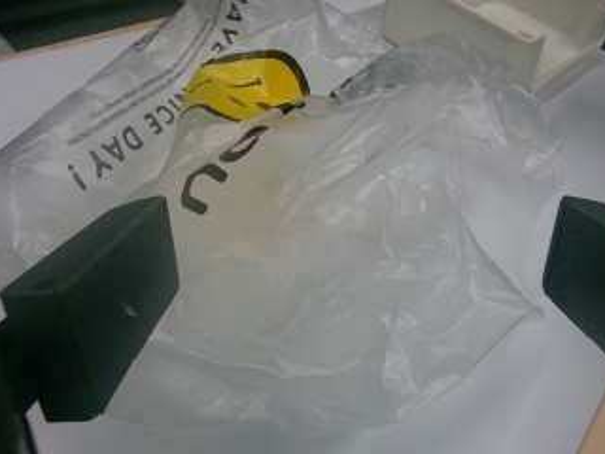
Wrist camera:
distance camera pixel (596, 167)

391 millimeters.

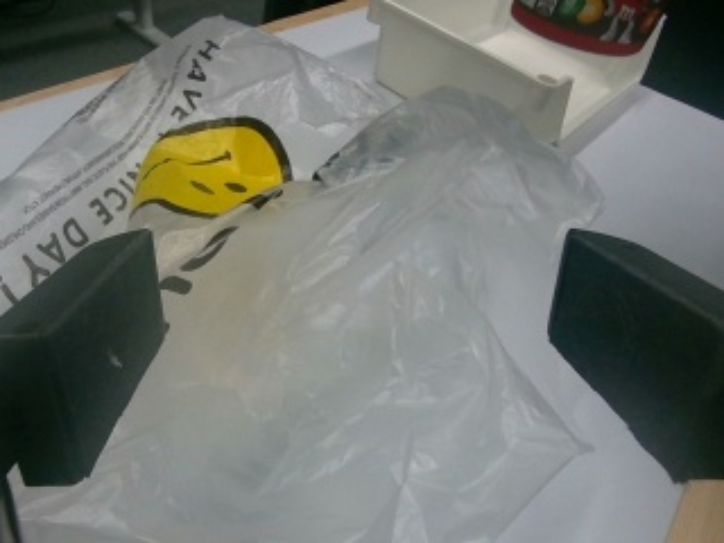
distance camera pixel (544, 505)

250 millimeters.

